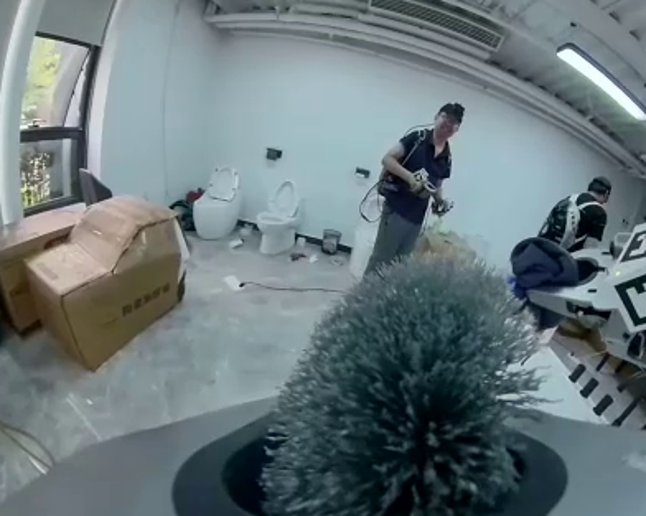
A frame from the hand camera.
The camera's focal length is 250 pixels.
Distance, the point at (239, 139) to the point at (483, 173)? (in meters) 3.06 m
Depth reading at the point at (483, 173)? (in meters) 2.58 m
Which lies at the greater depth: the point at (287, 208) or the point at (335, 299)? the point at (287, 208)
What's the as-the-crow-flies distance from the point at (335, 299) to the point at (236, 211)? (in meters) 1.76 m
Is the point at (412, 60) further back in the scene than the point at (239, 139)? no
